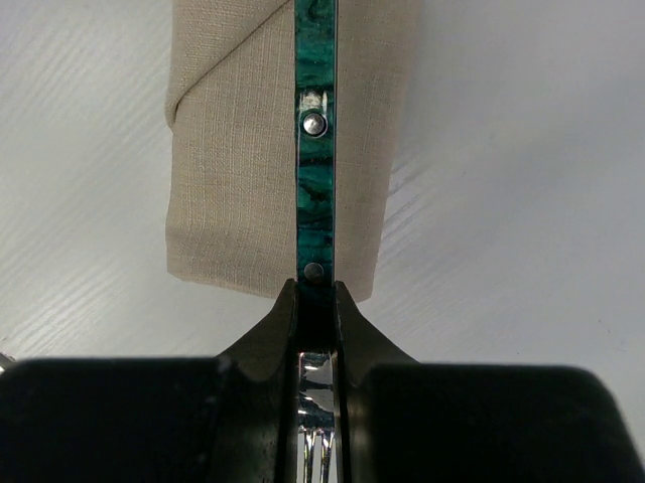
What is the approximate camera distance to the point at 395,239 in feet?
0.638

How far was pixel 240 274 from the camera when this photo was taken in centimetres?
17.6

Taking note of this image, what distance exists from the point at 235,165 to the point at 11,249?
0.131 meters

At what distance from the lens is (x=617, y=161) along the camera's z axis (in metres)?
0.181

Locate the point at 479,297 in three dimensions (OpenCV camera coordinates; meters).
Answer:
(0.081, 0.030, 0.206)

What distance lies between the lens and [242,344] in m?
0.086

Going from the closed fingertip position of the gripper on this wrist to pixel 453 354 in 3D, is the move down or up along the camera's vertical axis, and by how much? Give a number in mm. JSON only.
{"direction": "down", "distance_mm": 46}

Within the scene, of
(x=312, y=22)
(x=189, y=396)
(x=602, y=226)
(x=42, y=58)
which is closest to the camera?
(x=189, y=396)

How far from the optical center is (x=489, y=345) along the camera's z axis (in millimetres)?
218

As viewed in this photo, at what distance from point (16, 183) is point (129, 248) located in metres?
0.058

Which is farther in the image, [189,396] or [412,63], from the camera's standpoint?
[412,63]

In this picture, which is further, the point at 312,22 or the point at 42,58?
the point at 42,58

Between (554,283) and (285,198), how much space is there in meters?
0.147

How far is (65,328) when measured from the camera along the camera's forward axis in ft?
0.703

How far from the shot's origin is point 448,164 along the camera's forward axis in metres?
0.181

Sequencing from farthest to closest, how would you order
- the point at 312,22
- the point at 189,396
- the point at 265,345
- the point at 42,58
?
the point at 42,58
the point at 312,22
the point at 265,345
the point at 189,396

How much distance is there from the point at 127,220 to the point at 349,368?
0.528ft

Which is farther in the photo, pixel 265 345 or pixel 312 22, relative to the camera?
pixel 312 22

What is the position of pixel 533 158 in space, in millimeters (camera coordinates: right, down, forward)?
(96, -38, 180)

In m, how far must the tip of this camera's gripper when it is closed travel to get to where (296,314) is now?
0.040

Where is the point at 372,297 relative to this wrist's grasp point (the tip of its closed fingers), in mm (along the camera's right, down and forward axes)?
(28, 11, 57)

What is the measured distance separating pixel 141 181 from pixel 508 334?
8.07 inches

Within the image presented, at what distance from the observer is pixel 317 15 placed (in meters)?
0.109

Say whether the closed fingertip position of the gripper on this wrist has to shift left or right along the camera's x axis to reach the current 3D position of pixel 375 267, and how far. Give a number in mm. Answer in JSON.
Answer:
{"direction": "right", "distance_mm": 27}

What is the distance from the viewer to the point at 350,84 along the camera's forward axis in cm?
15.0

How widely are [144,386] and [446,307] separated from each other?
19.5 cm

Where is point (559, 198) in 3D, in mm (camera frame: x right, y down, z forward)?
(113, -20, 187)
